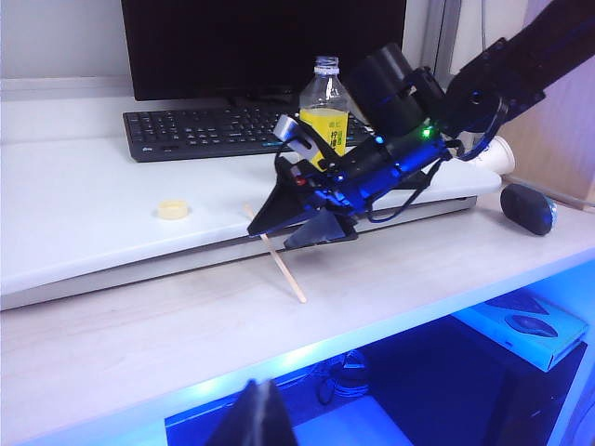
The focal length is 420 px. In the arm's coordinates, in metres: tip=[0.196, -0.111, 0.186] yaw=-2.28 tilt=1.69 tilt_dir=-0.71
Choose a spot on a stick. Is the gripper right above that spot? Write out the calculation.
Stick: pixel (284, 268)
Spot straight below the gripper: below the image
Error right in the image ≈ -0.016 m
Error up in the image ≈ 0.357 m
Image right, in the arm's axes = (cos(yaw), sin(yaw)) = (cos(-2.28), sin(-2.28)) = (-0.651, -0.759)
Image up, in the arm's axes = (-sin(yaw), cos(yaw)) = (0.759, -0.651)
Move = error right × image right + error up × image up = -0.016 × (-0.651, -0.759) + 0.357 × (0.759, -0.651) = (0.281, -0.220) m
Target = tip + move = (0.196, -0.111) + (0.281, -0.220) = (0.477, -0.331) m
Distance to move = √(0.281² + (-0.220)²) = 0.357 m
Lined up (within 0.02 m)? 0.357 ≥ 0.02, so no
